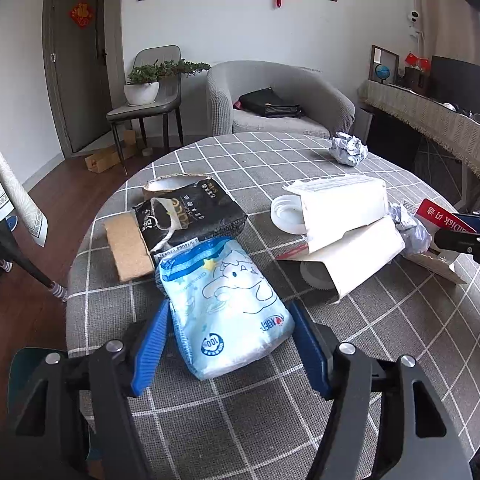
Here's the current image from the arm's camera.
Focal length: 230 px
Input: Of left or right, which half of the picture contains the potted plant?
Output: left
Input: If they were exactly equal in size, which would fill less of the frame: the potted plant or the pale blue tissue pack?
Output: the potted plant
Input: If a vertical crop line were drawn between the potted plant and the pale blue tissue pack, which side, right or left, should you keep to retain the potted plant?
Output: left
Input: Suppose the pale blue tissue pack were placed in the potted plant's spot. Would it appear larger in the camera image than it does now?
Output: no
